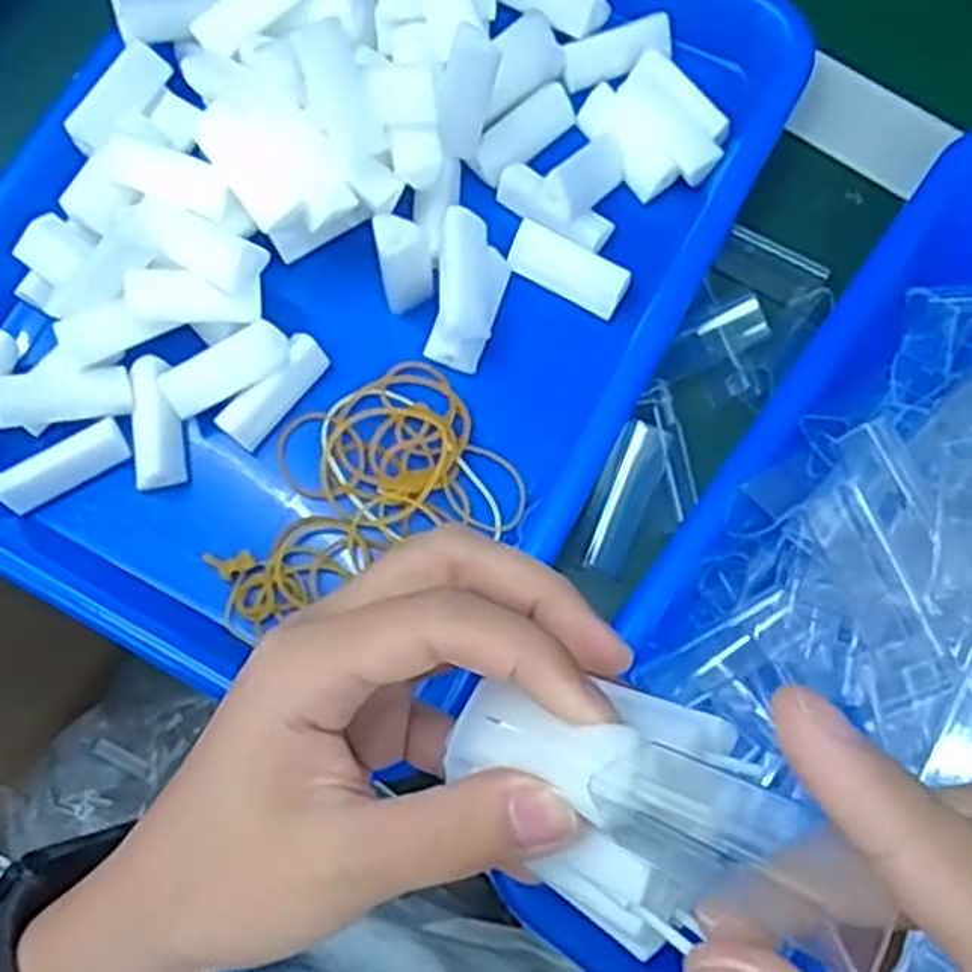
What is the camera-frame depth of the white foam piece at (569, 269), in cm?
36.6
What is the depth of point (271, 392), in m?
0.34
